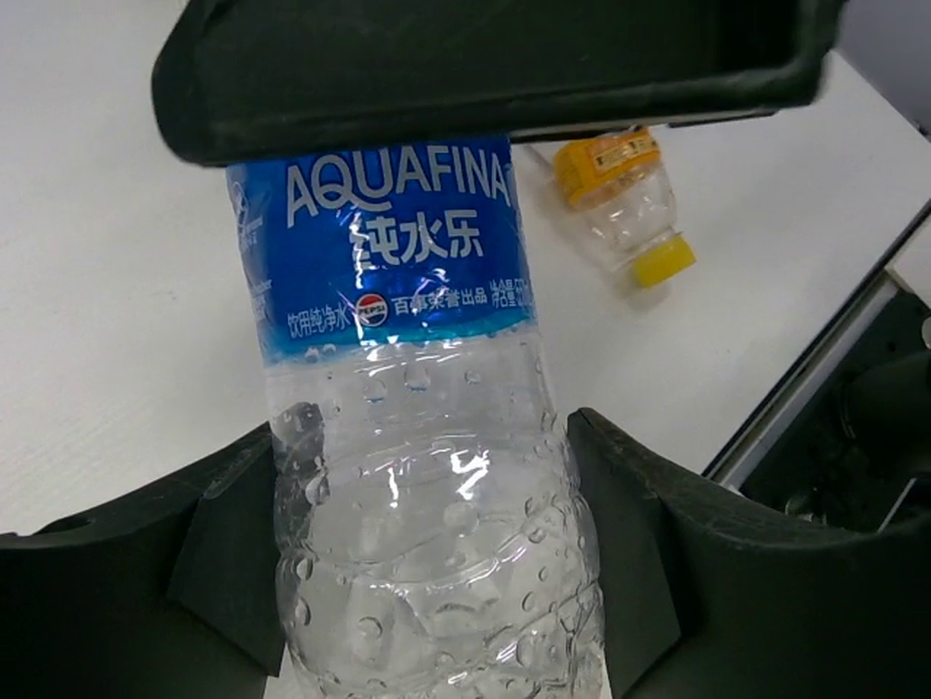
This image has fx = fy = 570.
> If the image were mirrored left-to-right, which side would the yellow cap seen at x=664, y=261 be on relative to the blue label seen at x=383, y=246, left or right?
left
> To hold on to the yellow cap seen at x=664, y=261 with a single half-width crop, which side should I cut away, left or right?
left
